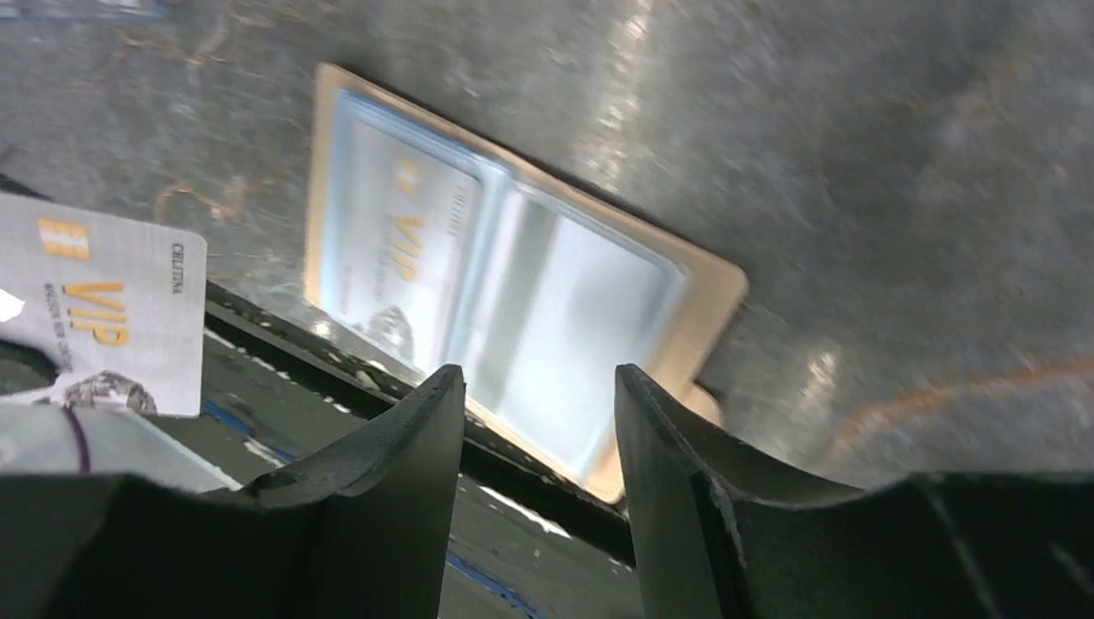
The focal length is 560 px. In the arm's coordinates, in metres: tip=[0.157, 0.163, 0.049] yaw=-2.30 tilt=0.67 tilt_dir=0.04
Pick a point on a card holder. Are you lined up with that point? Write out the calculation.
Card holder: pixel (545, 290)
Going straight down, the gripper lands at: (592, 327)
Offset right in the picture: about -0.016 m
Offset up in the picture: about 0.010 m
Picture right, in the arm's axes = (cos(yaw), sin(yaw)) = (cos(-2.30), sin(-2.30)) = (-0.666, -0.746)
Picture up, in the arm's axes = (-sin(yaw), cos(yaw)) = (0.746, -0.666)
Move = offset right * picture right + offset up * picture up = -0.016 * (-0.666, -0.746) + 0.010 * (0.746, -0.666) = (0.018, 0.005) m
New position = tip + move = (0.157, 0.163) + (0.018, 0.005) = (0.175, 0.168) m
Length of the move = sqrt(0.018^2 + 0.005^2) = 0.019 m
Lined up (within 0.02 m)? 0.019 < 0.02, so yes
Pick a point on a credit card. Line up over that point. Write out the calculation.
Credit card: pixel (412, 196)
Going straight down, the gripper lands at: (592, 327)
Offset right in the picture: about -0.065 m
Offset up in the picture: about 0.036 m
Picture right, in the arm's axes = (cos(yaw), sin(yaw)) = (cos(-2.30), sin(-2.30)) = (-0.666, -0.746)
Picture up, in the arm's axes = (-sin(yaw), cos(yaw)) = (0.746, -0.666)
Move = offset right * picture right + offset up * picture up = -0.065 * (-0.666, -0.746) + 0.036 * (0.746, -0.666) = (0.070, 0.025) m
New position = tip + move = (0.157, 0.163) + (0.070, 0.025) = (0.227, 0.188) m
Length of the move = sqrt(0.070^2 + 0.025^2) = 0.074 m
Lined up before the move (within 0.02 m)? 0.074 >= 0.02, so no
